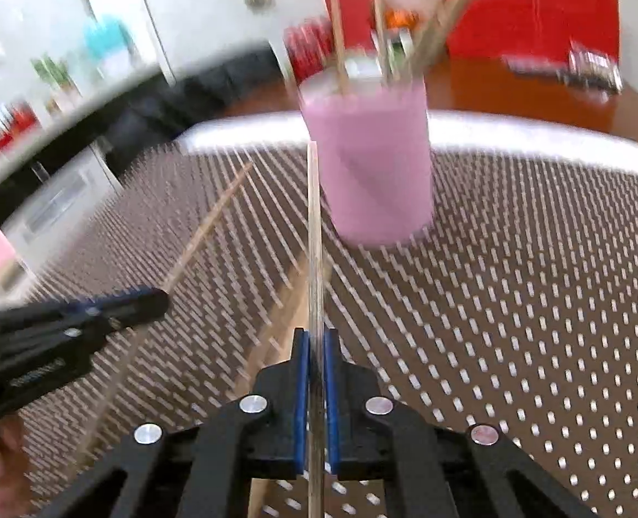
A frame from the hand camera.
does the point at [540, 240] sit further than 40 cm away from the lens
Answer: no
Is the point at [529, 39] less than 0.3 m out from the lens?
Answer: no
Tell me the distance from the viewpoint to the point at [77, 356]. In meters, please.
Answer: Close to 0.106 m.
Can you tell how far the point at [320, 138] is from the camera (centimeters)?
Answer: 20.2 cm or so.
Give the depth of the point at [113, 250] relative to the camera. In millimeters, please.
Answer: Depth: 323 mm.
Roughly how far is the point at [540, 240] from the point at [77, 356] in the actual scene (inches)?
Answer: I get 10.9 in.
